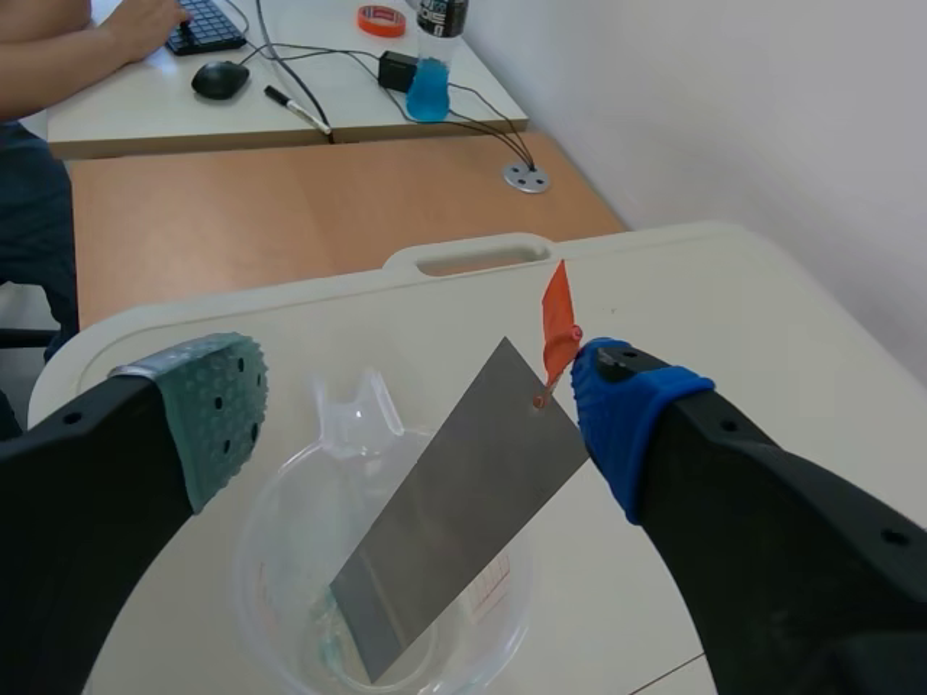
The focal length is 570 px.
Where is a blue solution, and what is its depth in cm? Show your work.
Location: (426, 100)
Opposite edges: (409, 89), (448, 89)
Size in pixels = 448 - 409 = 39 px
Real size: about 6.1 cm
Distance = focal length * real size / size in pixels = 570 * 6.1 / 39 = 89.2 cm
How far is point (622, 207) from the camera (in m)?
0.85
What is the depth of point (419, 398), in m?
0.33
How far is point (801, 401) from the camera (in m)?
0.39
